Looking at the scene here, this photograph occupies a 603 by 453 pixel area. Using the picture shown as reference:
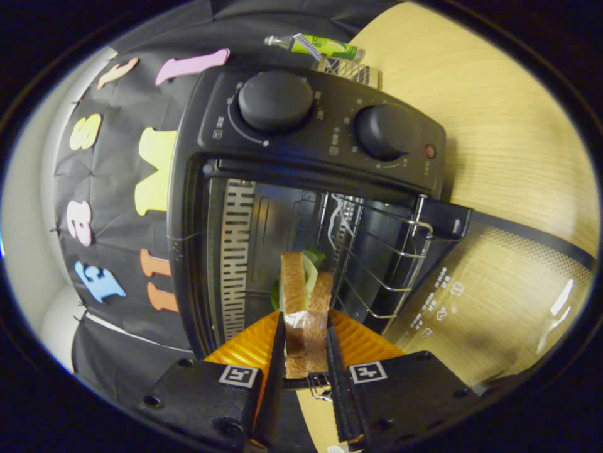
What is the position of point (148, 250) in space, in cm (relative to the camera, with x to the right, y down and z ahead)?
(-57.0, 9.8, 58.8)

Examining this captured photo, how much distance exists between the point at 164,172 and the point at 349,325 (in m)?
0.72

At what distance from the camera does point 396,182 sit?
4.06 inches

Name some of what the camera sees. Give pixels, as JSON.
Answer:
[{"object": "black cloth booth wall", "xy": [115, 208]}, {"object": "light wooden table", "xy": [492, 112]}, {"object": "green tube", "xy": [323, 45]}, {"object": "black toaster oven", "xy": [310, 182]}, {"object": "wire rack", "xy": [391, 251]}, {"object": "small wire basket", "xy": [350, 69]}]

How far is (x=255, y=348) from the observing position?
81mm

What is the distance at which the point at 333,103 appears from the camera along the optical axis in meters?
0.08

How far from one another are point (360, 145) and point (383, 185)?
30mm

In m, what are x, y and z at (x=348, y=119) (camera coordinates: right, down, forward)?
(0.024, -0.063, 0.088)

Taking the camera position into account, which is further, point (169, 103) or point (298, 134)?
point (169, 103)

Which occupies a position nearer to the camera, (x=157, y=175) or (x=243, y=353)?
(x=243, y=353)

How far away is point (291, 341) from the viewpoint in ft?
0.34

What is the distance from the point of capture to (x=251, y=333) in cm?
9.6

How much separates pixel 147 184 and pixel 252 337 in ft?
2.39

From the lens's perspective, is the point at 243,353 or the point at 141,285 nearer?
the point at 243,353

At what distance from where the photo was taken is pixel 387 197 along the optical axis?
11.1 centimetres

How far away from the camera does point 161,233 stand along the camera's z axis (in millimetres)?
587

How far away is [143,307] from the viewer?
1.960 feet

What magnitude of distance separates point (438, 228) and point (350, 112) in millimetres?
92
